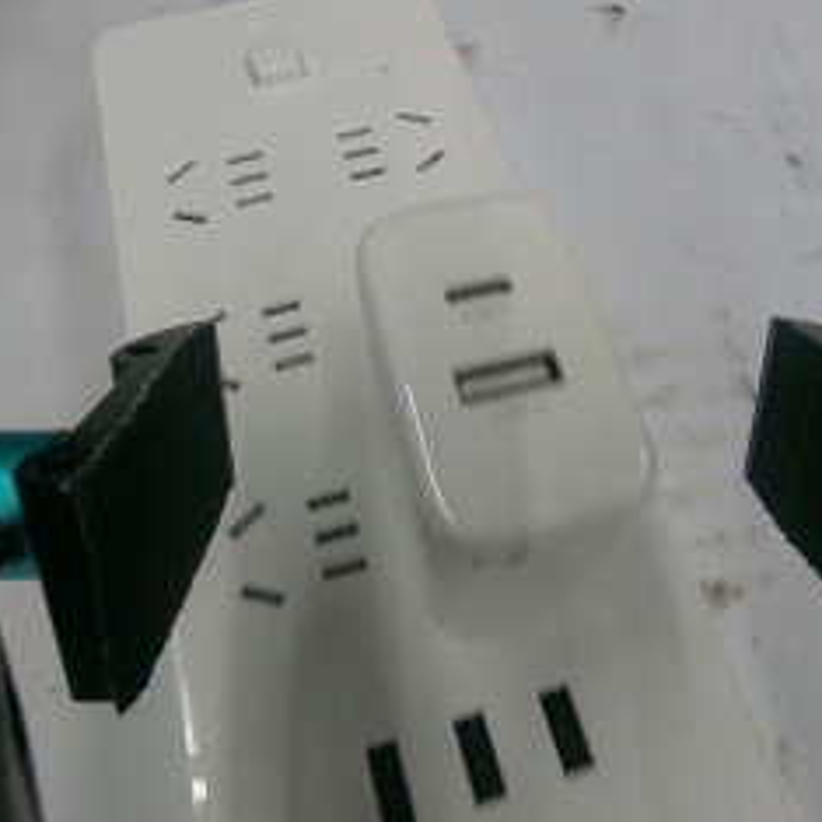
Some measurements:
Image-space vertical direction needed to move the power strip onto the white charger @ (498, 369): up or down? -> up
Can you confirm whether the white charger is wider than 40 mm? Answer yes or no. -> no
